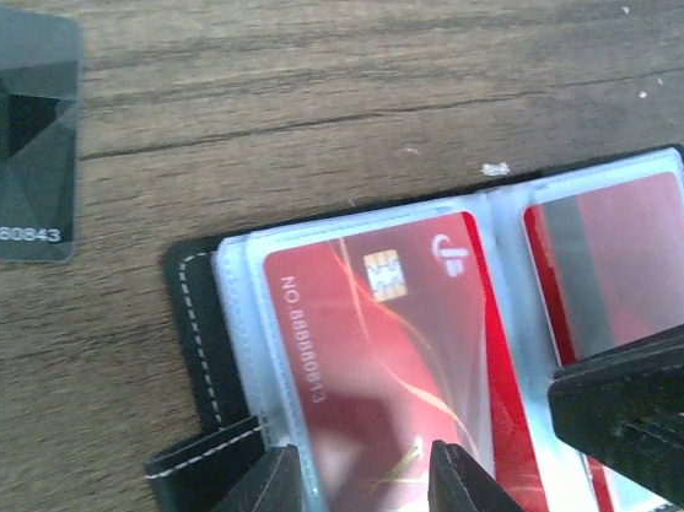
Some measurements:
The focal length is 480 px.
Does the left half of the photo contain less or more of the black VIP card at (21, 54) than the right half?
=> More.
Which direction, left or right, in the image should the red VIP card at (387, 328) be carried to place it onto the black VIP card at (21, 54)?
=> Left.
Suppose a haze effect is added that grows stronger toward the top of the picture; which of the red VIP card at (387, 328) or the black VIP card at (21, 54) looks hazier?
=> The black VIP card.
